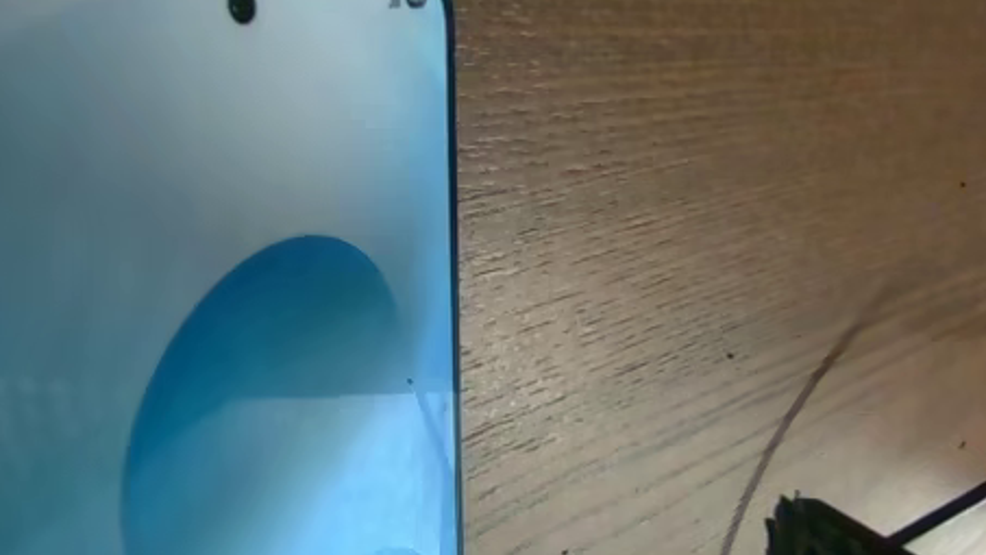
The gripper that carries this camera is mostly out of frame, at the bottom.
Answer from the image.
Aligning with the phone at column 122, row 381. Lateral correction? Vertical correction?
4 cm to the left; 3 cm up
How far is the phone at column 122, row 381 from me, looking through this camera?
8 cm
